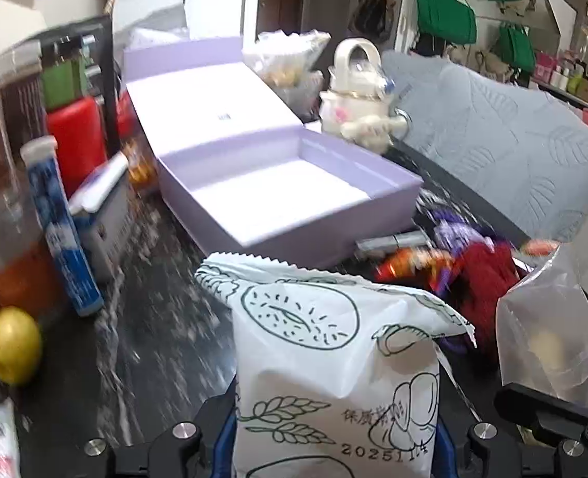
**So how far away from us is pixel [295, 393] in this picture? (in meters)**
0.058m

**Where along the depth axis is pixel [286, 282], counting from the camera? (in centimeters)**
7.7cm

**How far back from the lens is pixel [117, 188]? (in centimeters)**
28.9cm

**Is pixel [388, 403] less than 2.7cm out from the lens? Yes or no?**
No

